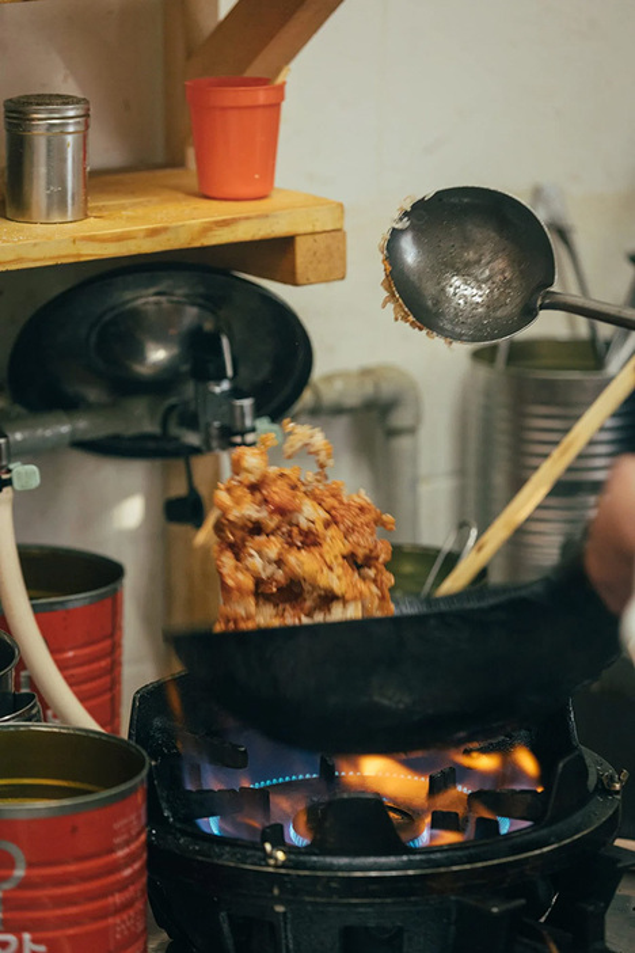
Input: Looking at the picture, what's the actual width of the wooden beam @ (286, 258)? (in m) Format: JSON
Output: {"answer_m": 0.04}
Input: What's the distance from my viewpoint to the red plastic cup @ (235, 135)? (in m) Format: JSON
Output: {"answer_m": 1.95}
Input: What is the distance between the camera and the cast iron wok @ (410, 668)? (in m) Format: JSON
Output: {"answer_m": 1.45}
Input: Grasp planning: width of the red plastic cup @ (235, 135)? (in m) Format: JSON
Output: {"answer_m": 0.08}
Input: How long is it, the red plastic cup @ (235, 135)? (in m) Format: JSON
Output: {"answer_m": 0.11}
